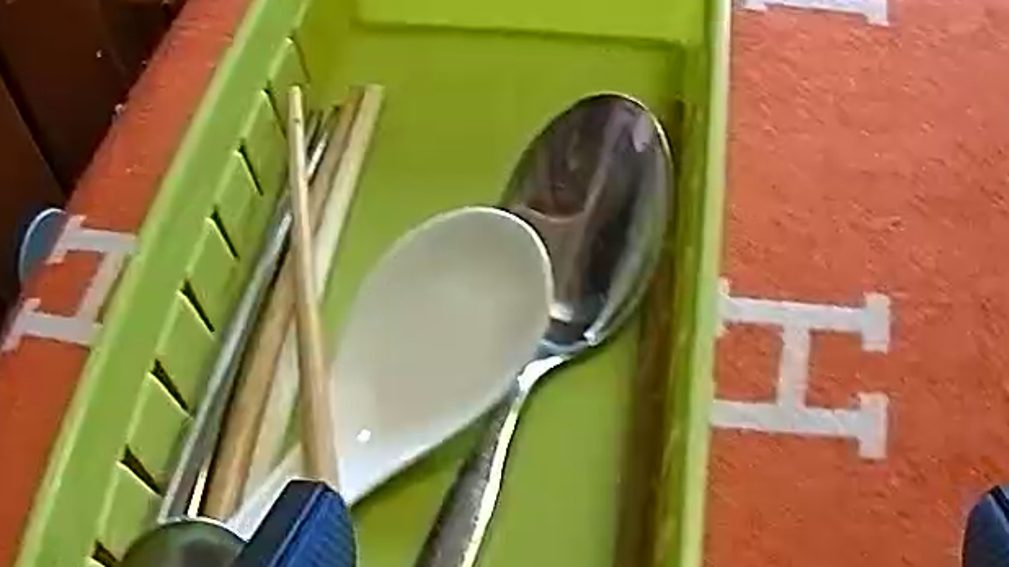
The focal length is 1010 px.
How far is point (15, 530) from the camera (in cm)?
19.2
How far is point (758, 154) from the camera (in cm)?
27.2
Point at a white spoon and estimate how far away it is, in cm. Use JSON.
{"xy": [448, 316], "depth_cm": 21.3}
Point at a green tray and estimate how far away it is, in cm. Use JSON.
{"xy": [492, 5], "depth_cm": 29.1}
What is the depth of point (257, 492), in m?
0.20
